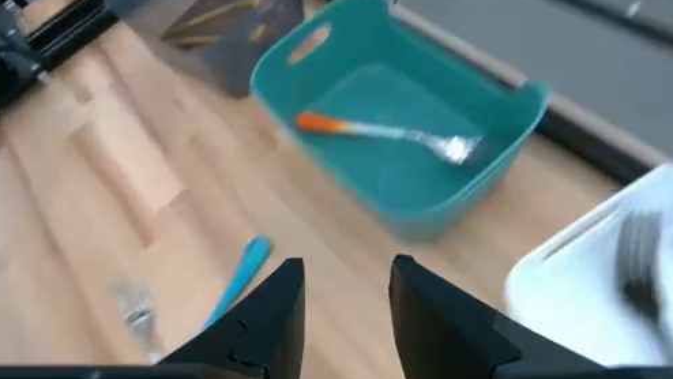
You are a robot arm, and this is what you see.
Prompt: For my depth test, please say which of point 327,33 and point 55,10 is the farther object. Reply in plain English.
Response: Out of point 327,33 and point 55,10, the one further from the camera is point 55,10.

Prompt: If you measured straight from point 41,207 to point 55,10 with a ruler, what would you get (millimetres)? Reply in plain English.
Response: The actual distance between point 41,207 and point 55,10 is close to 341mm.

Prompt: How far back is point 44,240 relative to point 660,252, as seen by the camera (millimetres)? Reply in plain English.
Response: The front-to-back separation from point 660,252 back to point 44,240 is 123mm.

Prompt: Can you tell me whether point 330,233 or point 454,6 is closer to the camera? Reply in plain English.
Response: Between point 330,233 and point 454,6, the one that comes first in depth is point 330,233.

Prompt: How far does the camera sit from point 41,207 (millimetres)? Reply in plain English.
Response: The picture puts point 41,207 at a depth of 450mm.

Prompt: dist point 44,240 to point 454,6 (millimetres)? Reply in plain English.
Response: A straight line from point 44,240 to point 454,6 would be 1573mm long.

